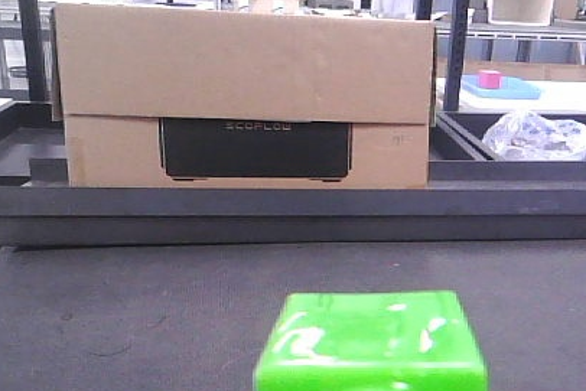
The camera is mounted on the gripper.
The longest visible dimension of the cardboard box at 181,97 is 0.45 m.
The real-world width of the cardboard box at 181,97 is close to 0.21 m.
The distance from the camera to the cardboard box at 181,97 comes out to 0.86 m.
